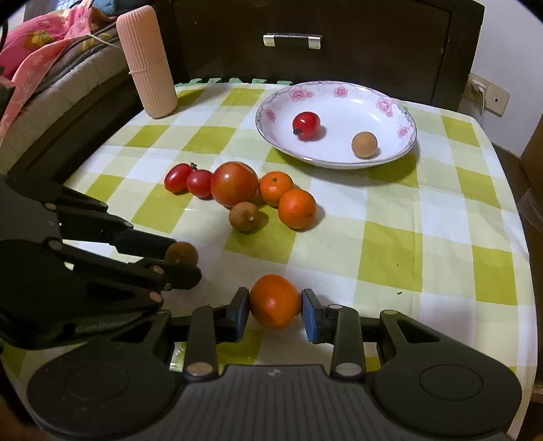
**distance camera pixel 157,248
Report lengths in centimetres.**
17.5

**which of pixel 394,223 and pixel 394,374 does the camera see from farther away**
pixel 394,223

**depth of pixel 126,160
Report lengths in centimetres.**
29.4

